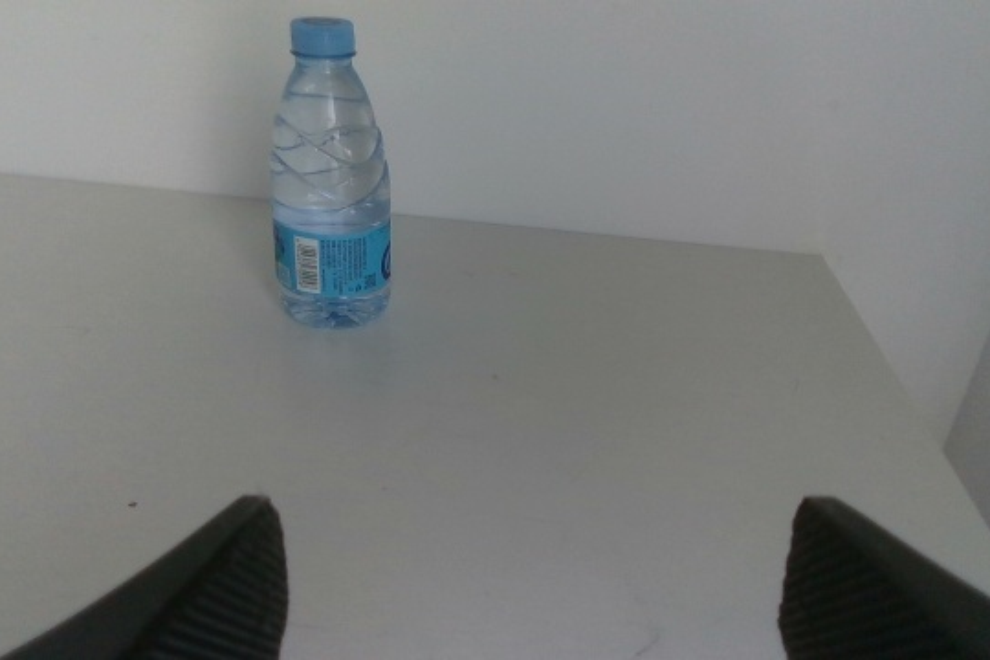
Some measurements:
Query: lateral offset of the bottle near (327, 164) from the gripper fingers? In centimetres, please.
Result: 9.9 left
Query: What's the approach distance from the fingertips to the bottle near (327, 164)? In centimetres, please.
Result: 35.1
